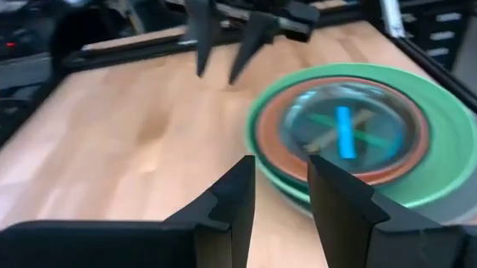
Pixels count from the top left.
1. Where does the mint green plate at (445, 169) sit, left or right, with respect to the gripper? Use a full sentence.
To bring the tool in line with the mint green plate at (445, 169), nudge it right.
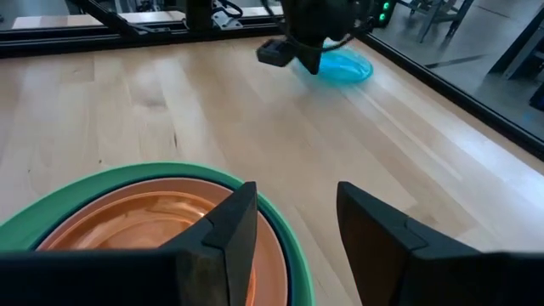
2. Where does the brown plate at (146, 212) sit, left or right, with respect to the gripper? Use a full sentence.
To bring the tool in line with the brown plate at (146, 212), nudge it left.
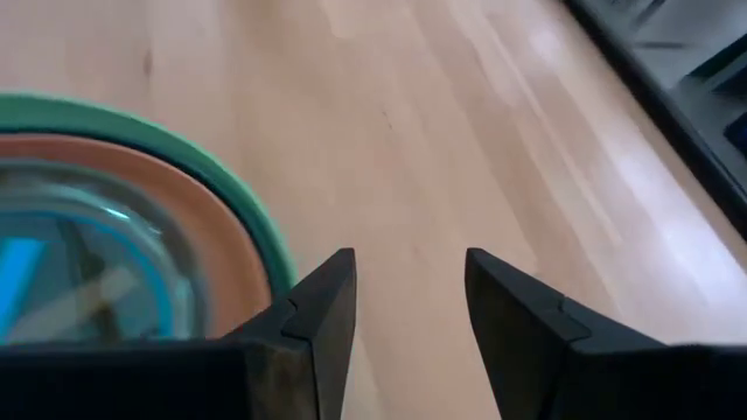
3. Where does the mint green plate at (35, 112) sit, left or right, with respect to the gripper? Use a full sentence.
To bring the tool in line with the mint green plate, nudge it left.
